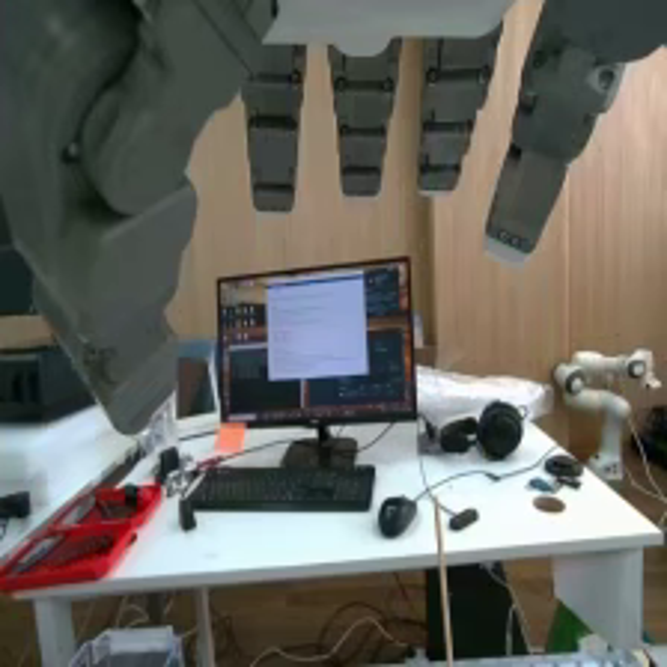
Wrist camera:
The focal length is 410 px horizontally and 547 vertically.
nearest to cam (the point at x=600, y=600|the point at x=72, y=466):
The point at x=600, y=600
real distance the point at x=203, y=200 to the point at x=632, y=224:
2811 mm
depth to the point at x=433, y=388:
1146 mm
